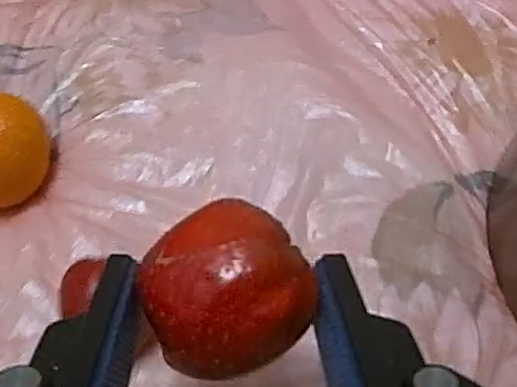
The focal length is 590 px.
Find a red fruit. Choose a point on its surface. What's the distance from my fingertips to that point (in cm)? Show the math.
Where the fingertips would meet: at (231, 278), depth: about 12.9 cm
Red fruit: at (228, 289), depth: about 9.8 cm
Forward = object depth - fingertip depth = 9.8 - 12.9 = -3.1 cm
Right of the fingertips: about -0.1 cm
Down from the fingertips: about -0.7 cm
Total distance = sqrt(forward^2 + right^2 + down^2) = sqrt((-3.1)^2 + (-0.1)^2 + (-0.7)^2) = 3.2 cm
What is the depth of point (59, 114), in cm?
24.0
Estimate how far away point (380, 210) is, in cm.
20.5
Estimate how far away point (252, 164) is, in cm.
21.8
